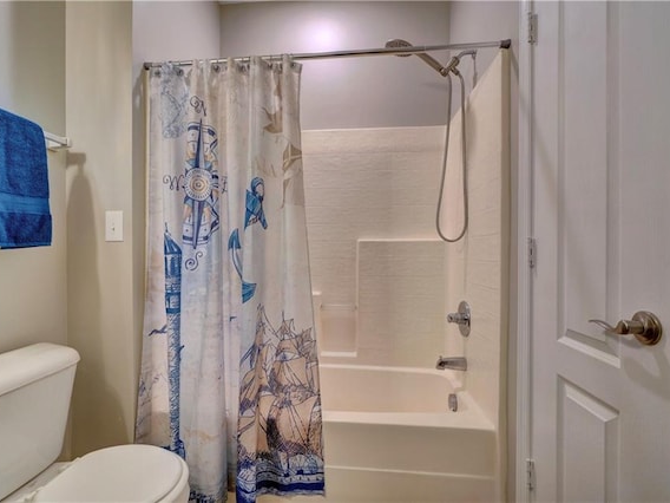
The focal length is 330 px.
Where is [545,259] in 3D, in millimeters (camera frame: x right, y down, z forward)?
(660, 24, 1055)

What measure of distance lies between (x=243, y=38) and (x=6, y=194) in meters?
1.87

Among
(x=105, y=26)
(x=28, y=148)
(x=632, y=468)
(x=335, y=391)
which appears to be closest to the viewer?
(x=632, y=468)

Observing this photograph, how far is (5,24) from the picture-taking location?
1135mm

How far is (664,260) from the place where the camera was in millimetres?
680

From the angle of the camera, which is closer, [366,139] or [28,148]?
[28,148]

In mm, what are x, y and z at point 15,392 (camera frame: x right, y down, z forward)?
(-972, 429, 955)

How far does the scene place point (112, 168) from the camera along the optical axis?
133cm

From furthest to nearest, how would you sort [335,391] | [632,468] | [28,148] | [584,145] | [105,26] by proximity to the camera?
[335,391] → [105,26] → [28,148] → [584,145] → [632,468]

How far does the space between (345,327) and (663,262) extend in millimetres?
1692

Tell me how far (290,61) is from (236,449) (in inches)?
64.0

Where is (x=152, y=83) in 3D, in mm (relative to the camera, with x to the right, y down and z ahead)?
(-777, -716, 1359)

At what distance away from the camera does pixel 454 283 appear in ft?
6.47

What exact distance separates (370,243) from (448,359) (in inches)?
32.2

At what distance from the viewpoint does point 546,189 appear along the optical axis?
3.46 feet

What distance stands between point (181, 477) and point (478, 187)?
1654mm

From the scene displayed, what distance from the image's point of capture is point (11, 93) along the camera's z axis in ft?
3.81

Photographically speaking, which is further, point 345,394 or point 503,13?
point 345,394

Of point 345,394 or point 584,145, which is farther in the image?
point 345,394

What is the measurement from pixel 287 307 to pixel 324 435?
55 centimetres

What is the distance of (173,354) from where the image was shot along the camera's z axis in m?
1.31

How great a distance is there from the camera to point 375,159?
217 centimetres

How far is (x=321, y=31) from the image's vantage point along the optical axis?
222 cm
